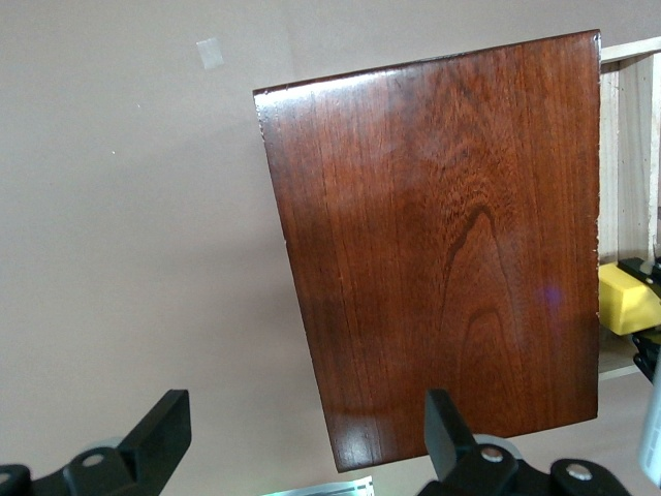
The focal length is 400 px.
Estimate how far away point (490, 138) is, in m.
0.30
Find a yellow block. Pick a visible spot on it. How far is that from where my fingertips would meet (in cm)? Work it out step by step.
Where the fingertips would meet: at (308, 404), depth ≈ 16.4 cm
Yellow block: at (630, 307), depth ≈ 37.5 cm
Ahead = object depth − fingertip depth = 37.5 − 16.4 = 21.1 cm
Right of the fingertips ≈ 29.1 cm
Down from the fingertips ≈ -1.0 cm
Distance = √(ahead² + right² + down²) = √(21.1² + 29.1² + (-1.0)²) = 36.0 cm
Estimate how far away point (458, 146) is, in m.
0.30
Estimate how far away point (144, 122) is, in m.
0.47
